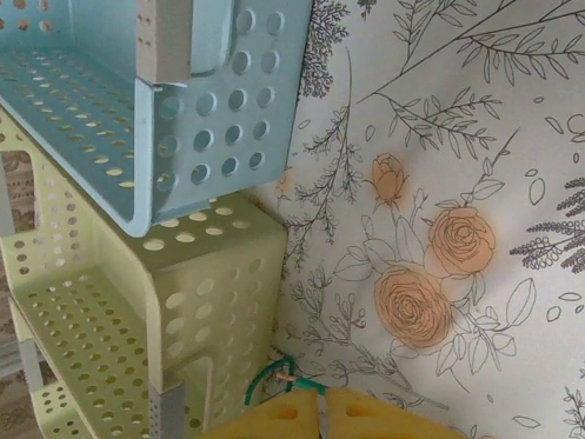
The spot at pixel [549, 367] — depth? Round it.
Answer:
The depth is 15 cm.
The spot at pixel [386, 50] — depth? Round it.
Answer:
The depth is 17 cm.
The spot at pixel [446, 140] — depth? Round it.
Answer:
The depth is 16 cm.
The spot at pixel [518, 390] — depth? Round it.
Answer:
The depth is 16 cm.
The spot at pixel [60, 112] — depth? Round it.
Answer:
The depth is 27 cm.
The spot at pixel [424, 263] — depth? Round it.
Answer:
The depth is 18 cm.
